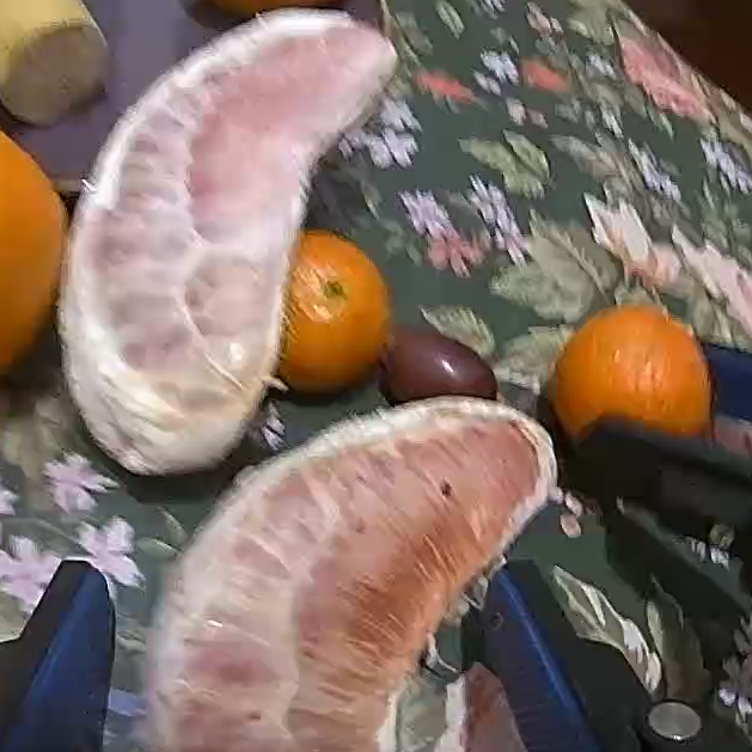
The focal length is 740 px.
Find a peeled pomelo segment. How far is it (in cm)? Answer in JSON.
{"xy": [348, 634], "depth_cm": 11.5}
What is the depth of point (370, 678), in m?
0.114
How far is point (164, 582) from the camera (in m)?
0.127
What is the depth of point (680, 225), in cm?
23.0
